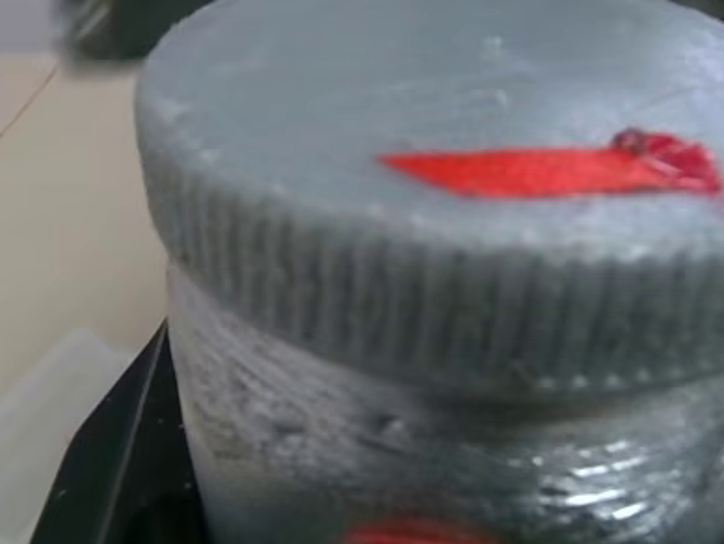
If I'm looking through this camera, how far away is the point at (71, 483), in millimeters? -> 62 millimeters
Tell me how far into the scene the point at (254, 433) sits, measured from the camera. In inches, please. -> 2 inches
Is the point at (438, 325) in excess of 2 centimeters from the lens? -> Yes
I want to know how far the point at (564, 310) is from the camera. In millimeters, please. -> 48 millimeters
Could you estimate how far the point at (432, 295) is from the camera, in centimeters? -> 5 centimeters
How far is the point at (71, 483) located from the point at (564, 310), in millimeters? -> 43 millimeters
